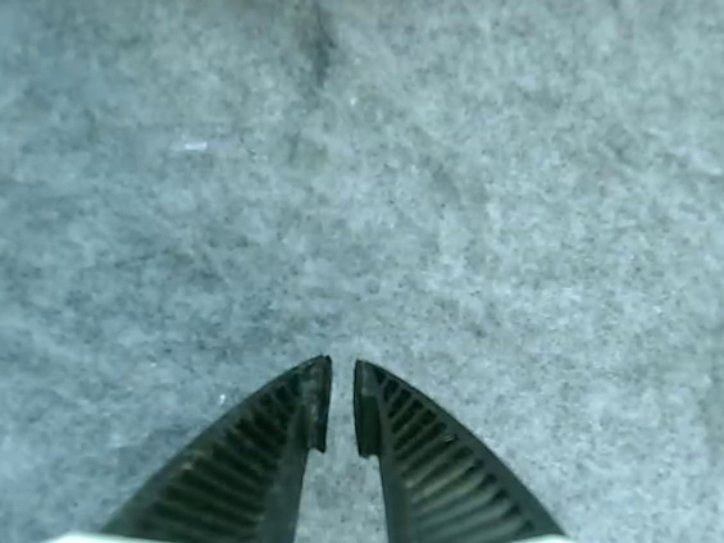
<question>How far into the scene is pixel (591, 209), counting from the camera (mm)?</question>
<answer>Approx. 140 millimeters</answer>
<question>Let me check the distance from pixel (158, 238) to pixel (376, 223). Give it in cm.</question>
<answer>Approx. 4.8 centimeters</answer>
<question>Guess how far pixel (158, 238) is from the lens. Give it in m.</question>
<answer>Approx. 0.127 meters</answer>
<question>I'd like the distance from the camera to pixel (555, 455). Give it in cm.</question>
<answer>Approx. 13.5 centimeters</answer>
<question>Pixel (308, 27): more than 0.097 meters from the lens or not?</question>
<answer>Yes</answer>
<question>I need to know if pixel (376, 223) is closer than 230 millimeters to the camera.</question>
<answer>Yes</answer>
